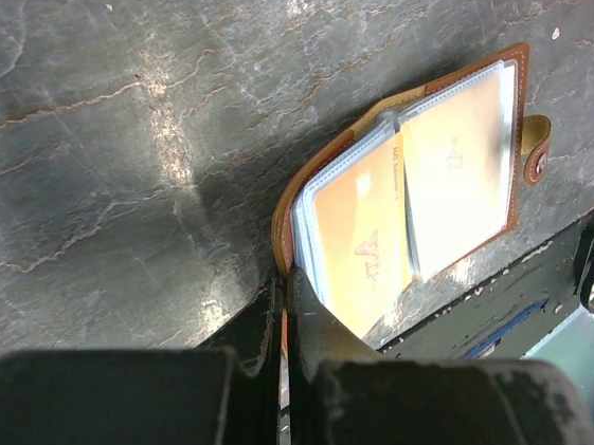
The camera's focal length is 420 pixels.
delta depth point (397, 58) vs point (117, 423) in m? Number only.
0.137
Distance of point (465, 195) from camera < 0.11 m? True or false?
false
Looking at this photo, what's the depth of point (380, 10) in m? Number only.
0.154
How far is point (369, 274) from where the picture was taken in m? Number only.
0.175
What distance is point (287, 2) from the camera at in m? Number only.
0.132
